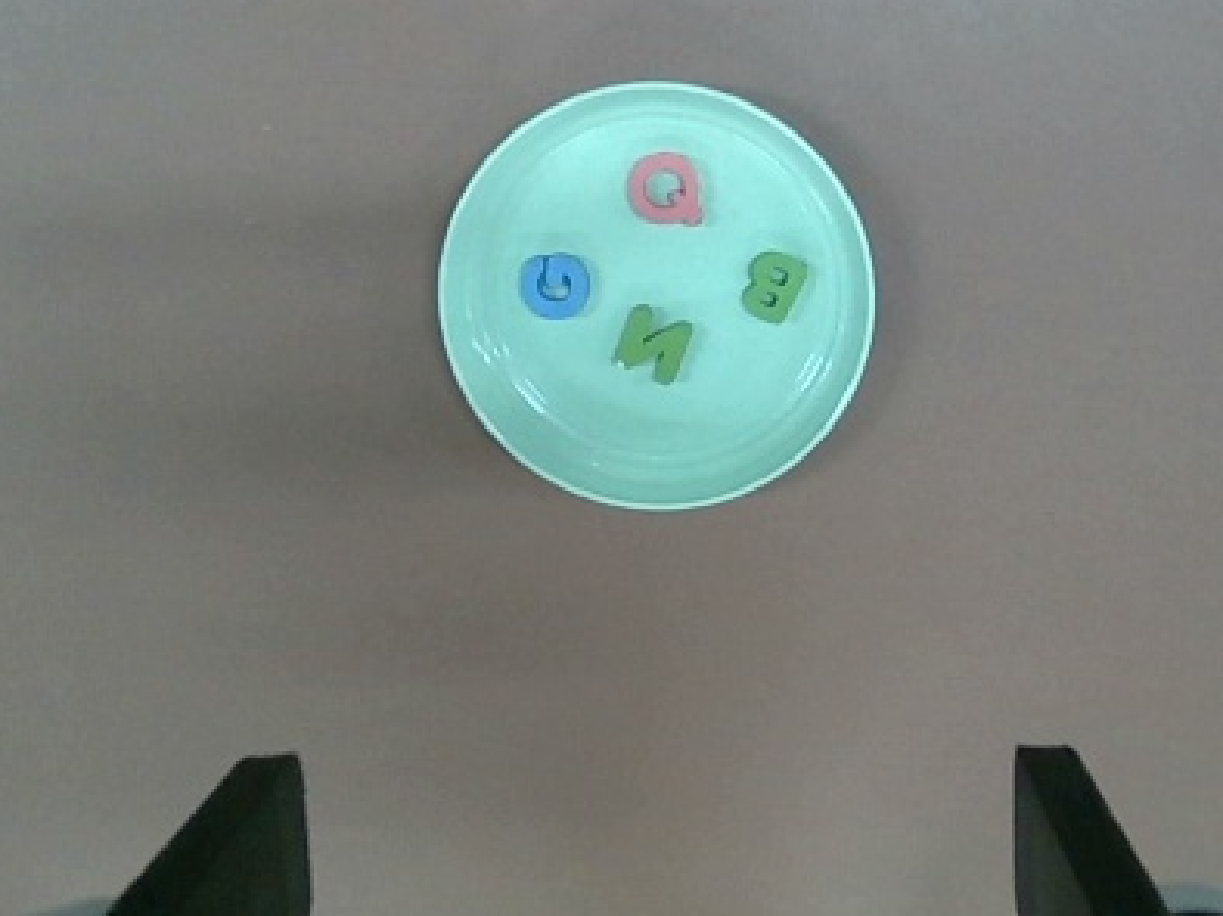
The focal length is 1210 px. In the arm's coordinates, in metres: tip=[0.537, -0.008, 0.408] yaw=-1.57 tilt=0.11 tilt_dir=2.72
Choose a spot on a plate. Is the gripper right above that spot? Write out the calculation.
Plate: at (653, 284)
Spot straight below the gripper: (746, 273)
Error right in the picture ≈ -0.044 m
Error up in the picture ≈ -0.005 m
Picture right, in the arm's axes = (cos(yaw), sin(yaw)) = (cos(-1.57), sin(-1.57)) = (0.001, -1.000)
Picture up, in the arm's axes = (-sin(yaw), cos(yaw)) = (1.000, 0.001)
Move = error right × picture right + error up × picture up = -0.044 × (0.001, -1.000) + (-0.005) × (1.000, 0.001) = (-0.005, 0.044) m
Goal = tip + move = (0.537, -0.008) + (-0.005, 0.044) = (0.532, 0.036) m
Distance to move = √((-0.005)² + 0.044²) = 0.044 m
Lined up (within 0.02 m)? 0.044 ≥ 0.02, so no
